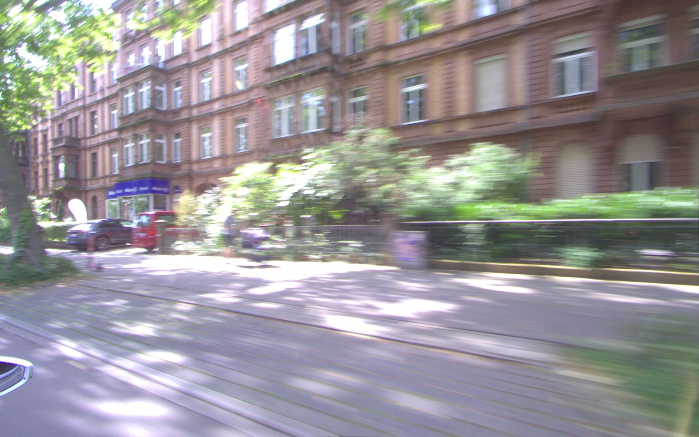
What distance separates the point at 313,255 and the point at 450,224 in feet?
14.7

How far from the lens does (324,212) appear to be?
13.4 metres

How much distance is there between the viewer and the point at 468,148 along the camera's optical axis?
1520cm

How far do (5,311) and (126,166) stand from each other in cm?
2399

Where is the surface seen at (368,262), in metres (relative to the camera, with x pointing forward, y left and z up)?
(10.80, -0.57, -1.09)

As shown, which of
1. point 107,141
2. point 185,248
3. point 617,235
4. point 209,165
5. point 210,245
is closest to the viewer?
point 617,235

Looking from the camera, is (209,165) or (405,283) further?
(209,165)

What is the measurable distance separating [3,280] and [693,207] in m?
15.5

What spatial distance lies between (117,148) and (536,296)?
35124 mm

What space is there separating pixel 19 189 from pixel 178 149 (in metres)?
18.4

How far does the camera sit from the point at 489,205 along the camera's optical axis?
969 centimetres

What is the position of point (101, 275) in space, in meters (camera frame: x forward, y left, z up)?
(9.91, 6.89, -1.35)

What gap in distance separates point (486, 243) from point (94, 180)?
119 feet

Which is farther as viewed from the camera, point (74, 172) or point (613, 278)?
point (74, 172)

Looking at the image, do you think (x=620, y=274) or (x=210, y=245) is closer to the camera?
(x=620, y=274)

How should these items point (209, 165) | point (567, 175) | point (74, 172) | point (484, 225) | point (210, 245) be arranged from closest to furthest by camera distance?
1. point (484, 225)
2. point (567, 175)
3. point (210, 245)
4. point (209, 165)
5. point (74, 172)

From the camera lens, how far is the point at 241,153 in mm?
22482

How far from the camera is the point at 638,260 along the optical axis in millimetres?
7707

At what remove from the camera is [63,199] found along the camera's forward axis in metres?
34.3

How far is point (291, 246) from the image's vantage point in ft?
41.4

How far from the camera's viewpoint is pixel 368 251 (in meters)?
12.0

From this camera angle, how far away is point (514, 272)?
866 centimetres

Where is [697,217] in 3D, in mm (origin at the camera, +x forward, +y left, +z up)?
(7258, -7059, 151)
